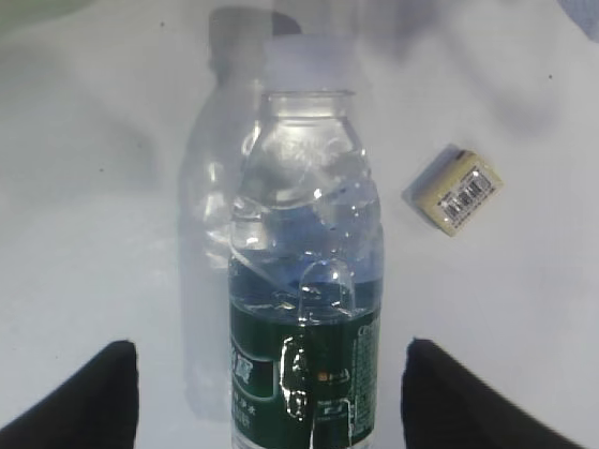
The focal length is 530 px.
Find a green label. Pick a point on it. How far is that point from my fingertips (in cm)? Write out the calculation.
Where the fingertips would meet: at (272, 378), depth ≈ 12.0 cm
Green label: at (270, 358), depth ≈ 19.0 cm
Ahead = object depth - fingertip depth = 19.0 - 12.0 = 7.0 cm
Right of the fingertips ≈ 0.1 cm
Down from the fingertips ≈ 1.1 cm
Straight-line distance = √(ahead² + right² + down²) = √(7.0² + 0.1² + 1.1²) = 7.1 cm
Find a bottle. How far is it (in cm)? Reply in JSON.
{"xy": [307, 364], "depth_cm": 18.8}
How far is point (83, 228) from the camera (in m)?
0.219
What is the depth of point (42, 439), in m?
0.079
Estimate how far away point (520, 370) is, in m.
0.273
